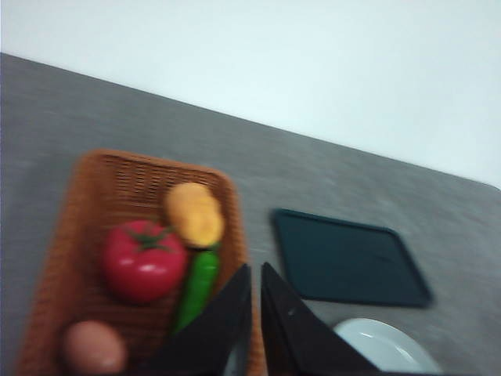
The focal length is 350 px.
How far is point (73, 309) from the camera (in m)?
0.335
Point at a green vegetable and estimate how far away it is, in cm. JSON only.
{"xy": [197, 287], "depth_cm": 38.4}
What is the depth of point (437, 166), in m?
0.977
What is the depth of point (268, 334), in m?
0.102
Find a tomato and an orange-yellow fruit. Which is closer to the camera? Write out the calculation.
Tomato: at (142, 261), depth ≈ 33.9 cm
Orange-yellow fruit: at (194, 214), depth ≈ 42.2 cm
Comparison: 33.9 < 42.2
Closer: tomato
